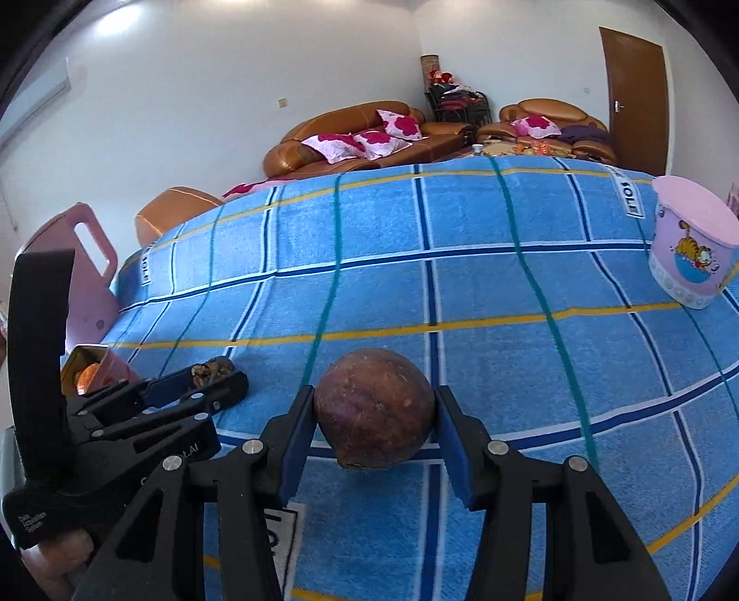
[request] How wide do my fingers need to spread to hold the round brown-purple fruit at pixel (374, 409)?
[reply] 0.044 meters
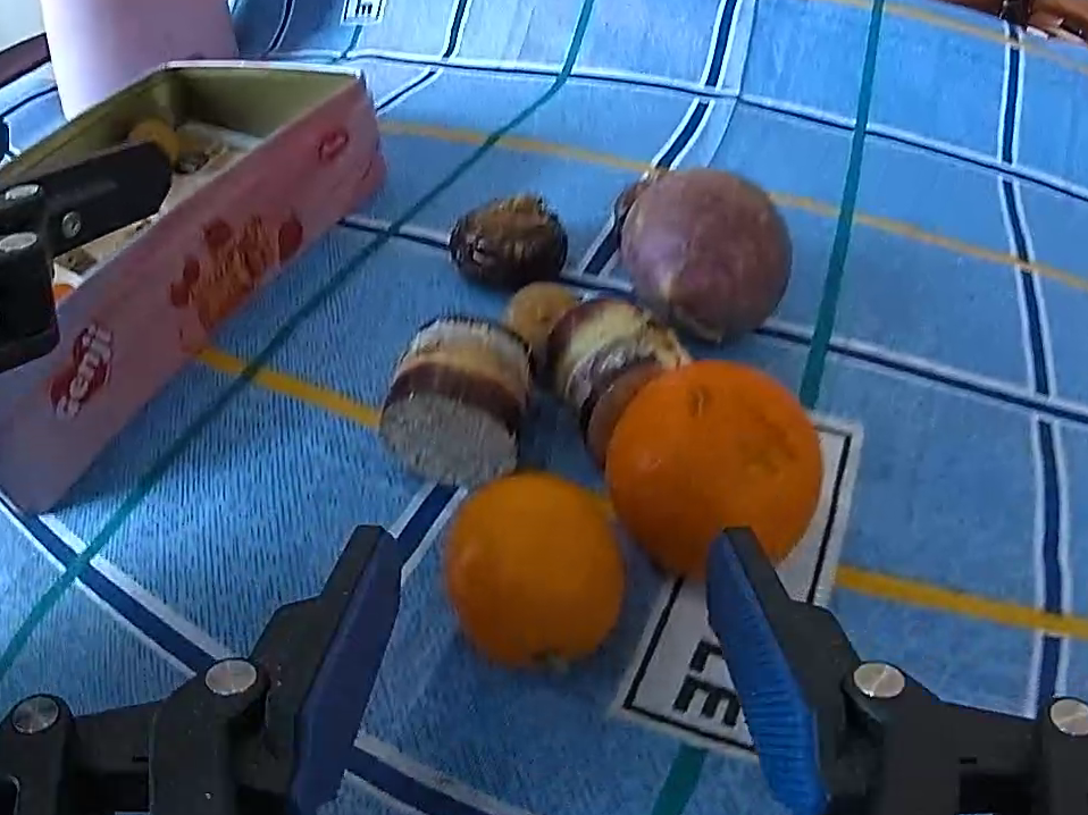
[request] How wide do my fingers need to spread to hold the small orange at pixel (534, 565)?
[reply] 0.035 meters
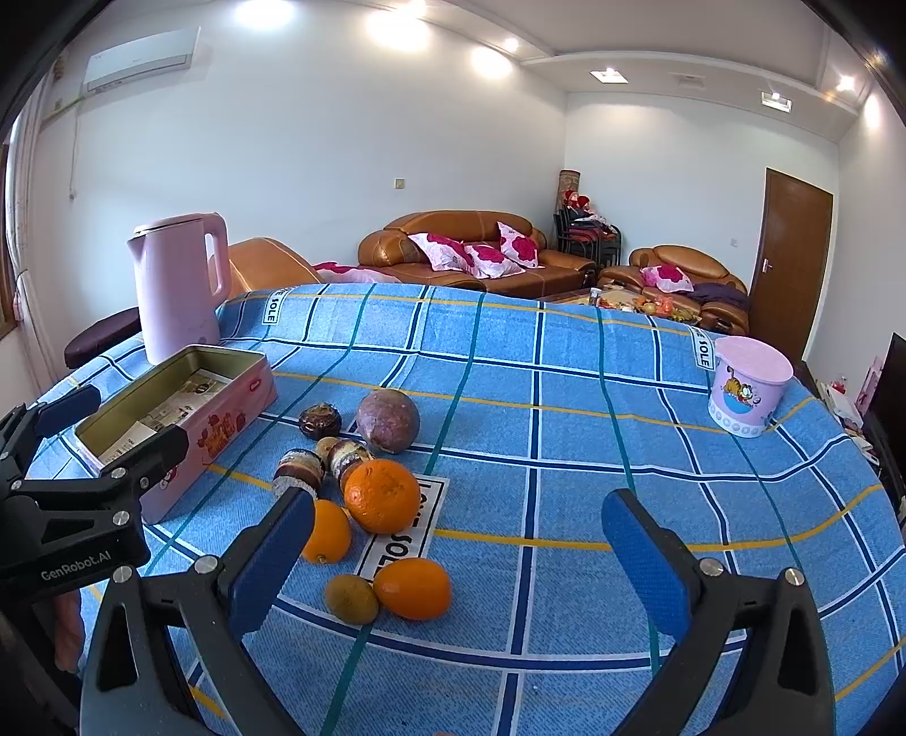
[request] How wide do my fingers need to spread to hold the purple round fruit at pixel (388, 420)?
[reply] 0.049 meters
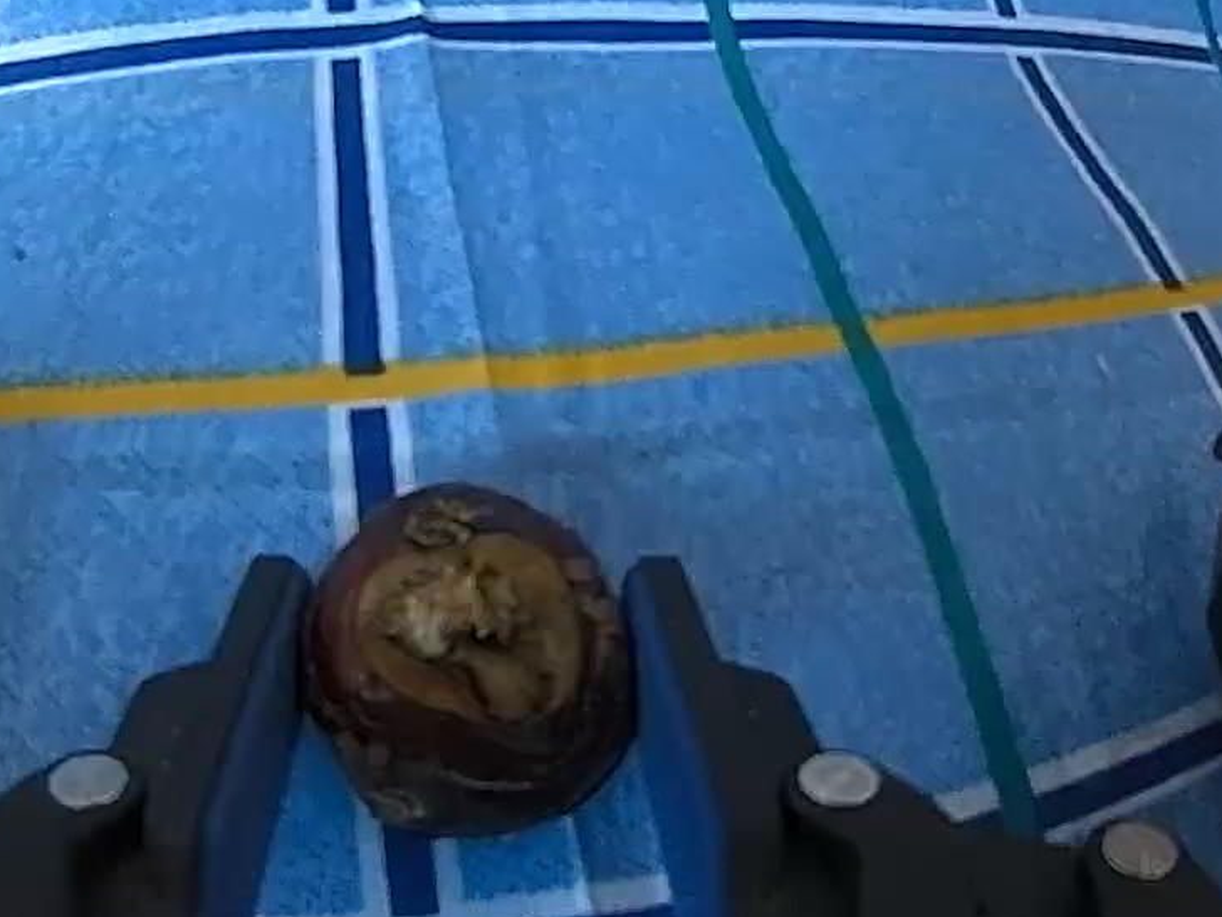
[request] How wide do my fingers need to spread to hold the dark brown wrinkled fruit at pixel (470, 684)?
[reply] 0.035 meters
